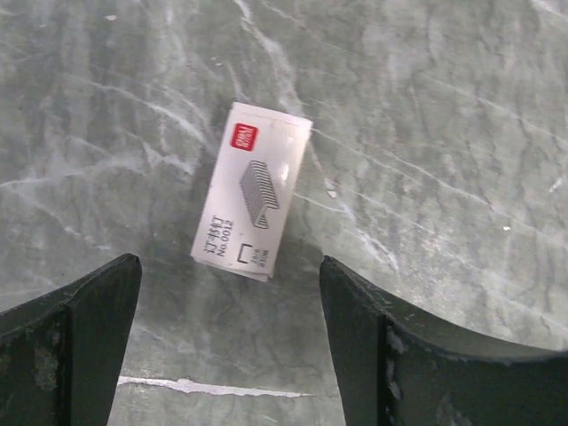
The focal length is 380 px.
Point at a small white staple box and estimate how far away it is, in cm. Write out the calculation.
Location: (267, 135)
Edge pixels: (229, 271), (272, 111)
Apparent size = sqrt((272 - 229)^2 + (271 - 111)^2) = 166 px
Real size: about 5.8 cm
Depth = focal length * real size / apparent size = 380 * 5.8 / 166 = 13.3 cm
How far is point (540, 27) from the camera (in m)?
0.143
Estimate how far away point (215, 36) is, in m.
0.149
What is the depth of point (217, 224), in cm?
13.6
